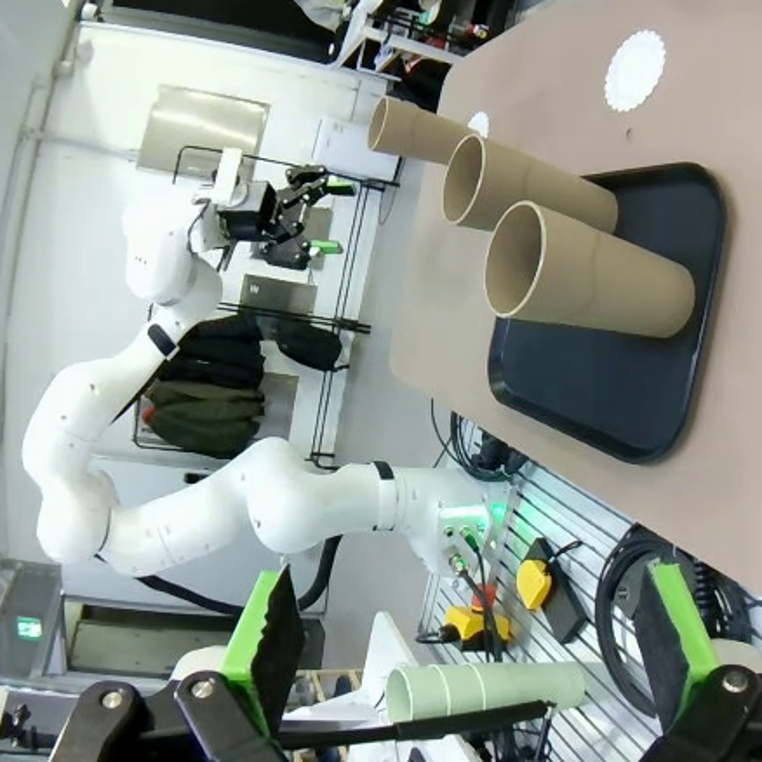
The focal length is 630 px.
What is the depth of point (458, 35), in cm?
279.9
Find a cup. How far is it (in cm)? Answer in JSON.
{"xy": [404, 129], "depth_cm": 84.6}
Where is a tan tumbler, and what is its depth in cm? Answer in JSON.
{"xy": [559, 272], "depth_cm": 41.7}
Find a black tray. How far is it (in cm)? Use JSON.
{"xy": [613, 390], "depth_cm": 57.4}
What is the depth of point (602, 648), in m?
0.73
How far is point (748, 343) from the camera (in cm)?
43.5
